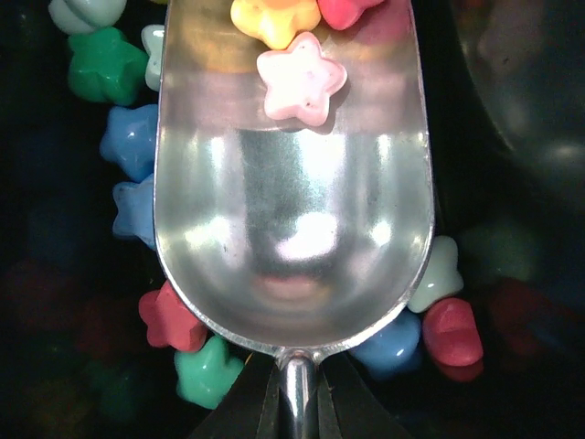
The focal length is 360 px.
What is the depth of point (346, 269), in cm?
8.9
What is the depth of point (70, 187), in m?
0.10
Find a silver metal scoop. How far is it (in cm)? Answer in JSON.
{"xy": [293, 228], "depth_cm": 9.2}
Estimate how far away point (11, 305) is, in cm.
7.7
